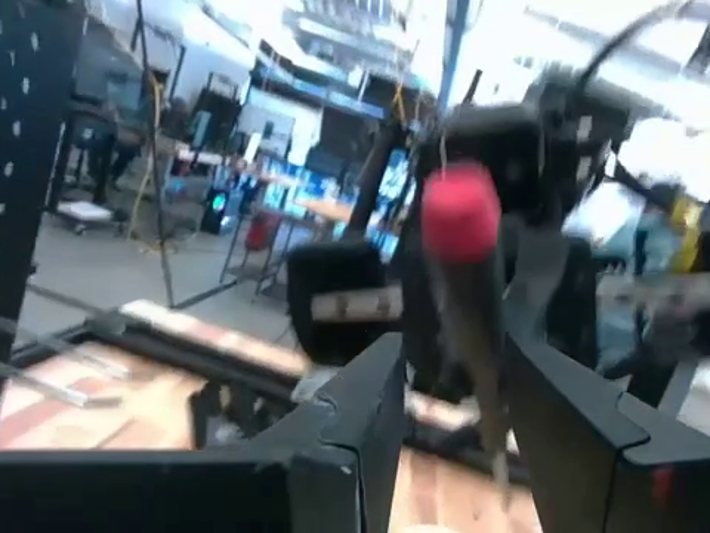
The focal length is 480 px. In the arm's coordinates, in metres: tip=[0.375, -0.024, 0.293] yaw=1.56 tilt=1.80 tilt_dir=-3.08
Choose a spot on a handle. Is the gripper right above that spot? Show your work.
Handle: at (469, 348)
Where the gripper would land: (462, 355)
Gap right in the picture ≈ 0.001 m
Gap up in the picture ≈ 0.003 m
Picture right, in the arm's axes = (cos(yaw), sin(yaw)) = (cos(1.56), sin(1.56)) = (0.011, 1.000)
Picture up, in the arm's axes = (-sin(yaw), cos(yaw)) = (-1.000, 0.011)
Move = gap right × picture right + gap up × picture up = 0.001 × (0.011, 1.000) + 0.003 × (-1.000, 0.011) = (-0.003, 0.001) m
Target = tip + move = (0.375, -0.024) + (-0.003, 0.001) = (0.372, -0.023) m
Distance to move = √((-0.003)² + 0.001²) = 0.003 m
Lined up (within 0.02 m)? 0.003 < 0.02, so yes
